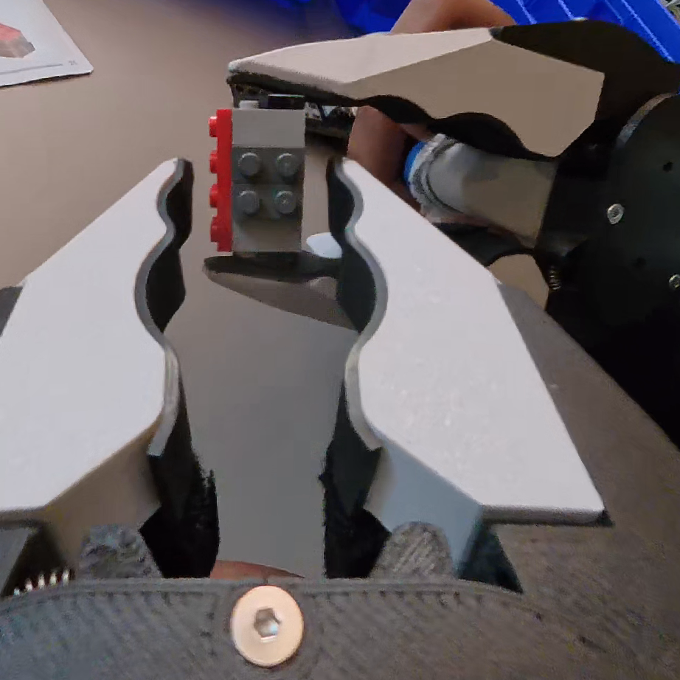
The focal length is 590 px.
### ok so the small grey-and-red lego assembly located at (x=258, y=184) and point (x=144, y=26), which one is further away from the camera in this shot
Point (x=144, y=26).

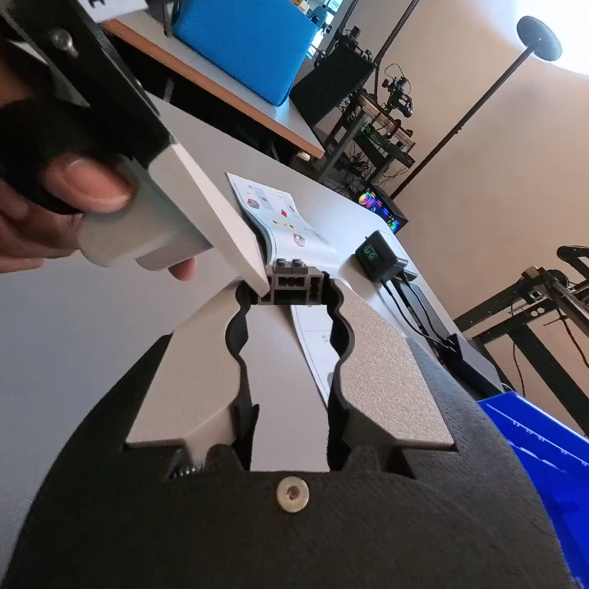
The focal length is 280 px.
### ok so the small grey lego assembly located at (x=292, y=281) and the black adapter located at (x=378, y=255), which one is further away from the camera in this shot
The black adapter.

